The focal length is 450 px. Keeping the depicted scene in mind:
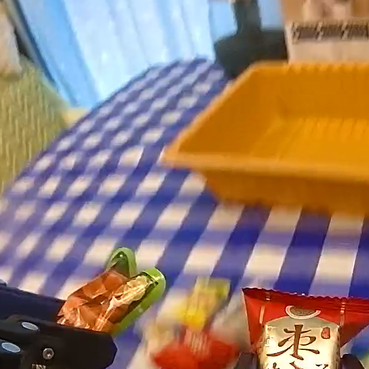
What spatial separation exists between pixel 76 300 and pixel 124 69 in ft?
4.204

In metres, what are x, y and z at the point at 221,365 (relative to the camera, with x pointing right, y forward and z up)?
(0.020, 0.270, -0.111)

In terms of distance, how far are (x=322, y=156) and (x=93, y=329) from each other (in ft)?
1.090

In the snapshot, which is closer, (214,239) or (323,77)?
(214,239)

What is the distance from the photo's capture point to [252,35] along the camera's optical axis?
0.714m

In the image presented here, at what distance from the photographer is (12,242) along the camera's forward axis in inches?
20.25

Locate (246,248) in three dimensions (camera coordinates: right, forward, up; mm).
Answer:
(51, 381, -53)

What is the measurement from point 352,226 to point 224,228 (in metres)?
0.115

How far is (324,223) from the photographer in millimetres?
377

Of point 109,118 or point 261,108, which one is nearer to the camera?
point 261,108

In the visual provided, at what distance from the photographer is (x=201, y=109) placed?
0.666 m

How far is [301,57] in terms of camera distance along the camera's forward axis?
638 millimetres

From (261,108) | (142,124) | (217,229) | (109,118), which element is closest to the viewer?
(217,229)

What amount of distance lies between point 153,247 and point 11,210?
0.860 feet

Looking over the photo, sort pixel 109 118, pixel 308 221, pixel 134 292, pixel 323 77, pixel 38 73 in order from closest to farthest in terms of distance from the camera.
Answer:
pixel 134 292, pixel 308 221, pixel 323 77, pixel 109 118, pixel 38 73

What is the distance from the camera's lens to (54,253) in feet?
1.533

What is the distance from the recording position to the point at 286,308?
141mm

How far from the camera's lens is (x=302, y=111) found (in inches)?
20.73

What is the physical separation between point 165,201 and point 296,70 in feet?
0.683

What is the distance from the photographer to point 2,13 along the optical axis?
1.488m

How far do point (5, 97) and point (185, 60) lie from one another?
0.712 metres

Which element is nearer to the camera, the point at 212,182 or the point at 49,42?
the point at 212,182

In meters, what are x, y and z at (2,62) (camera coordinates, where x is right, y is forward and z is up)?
(-0.618, 1.418, 0.412)
